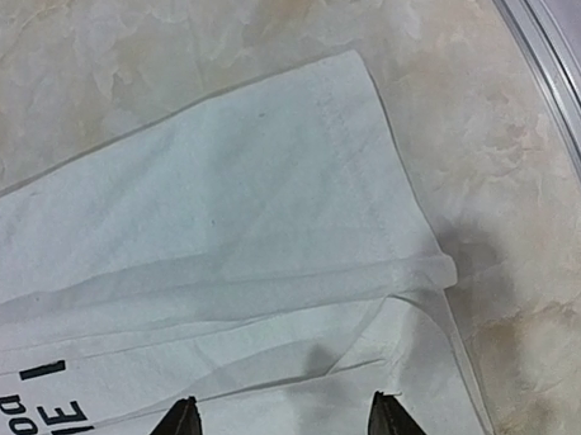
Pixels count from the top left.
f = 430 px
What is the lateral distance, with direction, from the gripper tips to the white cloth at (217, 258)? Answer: left: 2.8 centimeters
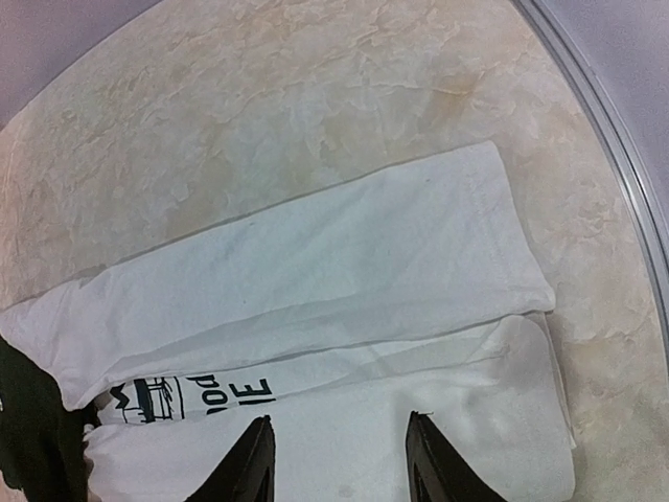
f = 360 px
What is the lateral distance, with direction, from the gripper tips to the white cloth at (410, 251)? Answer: right: 4.5 centimeters
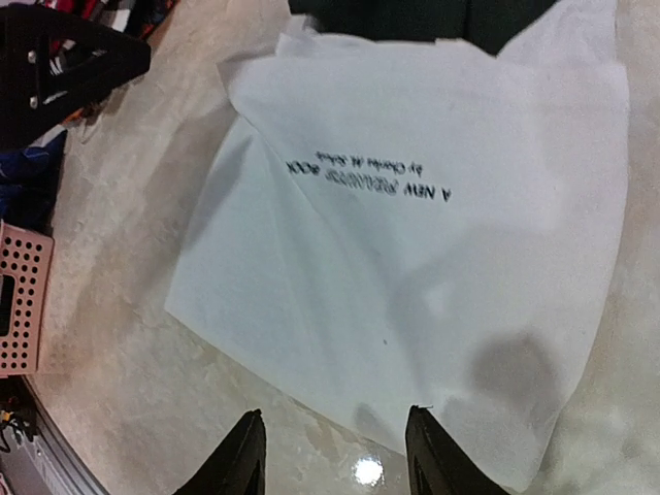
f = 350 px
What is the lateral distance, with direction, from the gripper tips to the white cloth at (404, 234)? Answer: right: 3.5 centimeters
